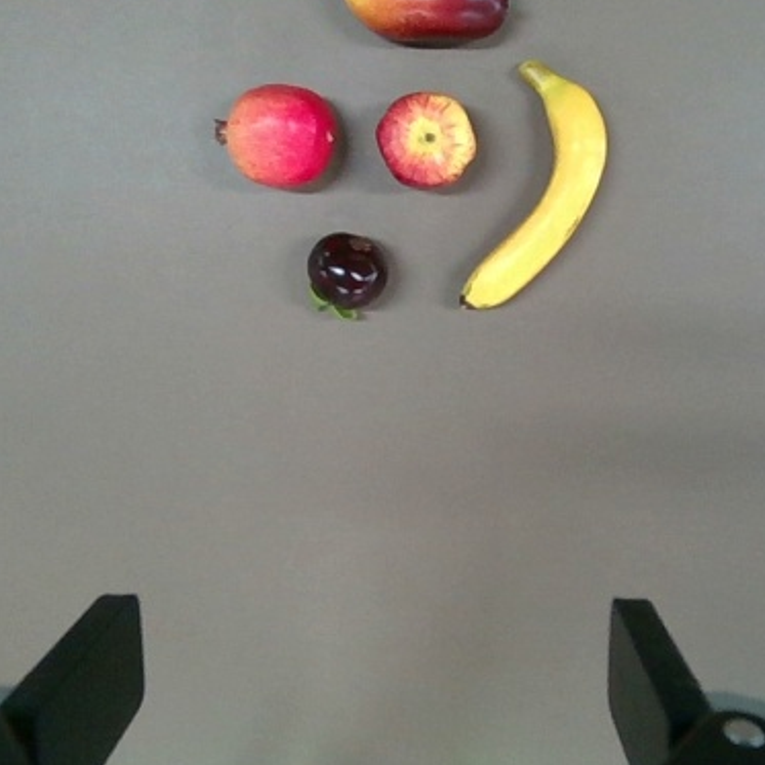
(1) Which side of the apple at column 425, row 130 would I tap, right or left as seen in the image, to move it farther from the bright red fruit at column 279, row 130?
Solution: left
(2) Splitting the picture with one vertical line so the dark round fruit at column 347, row 263 and the banana at column 521, row 257 land on different sides, which side gets the dark round fruit at column 347, row 263: right or left?
Solution: left
(3) If the wrist turned the camera toward the banana at column 521, row 257, would it be turning left or right?
Solution: right
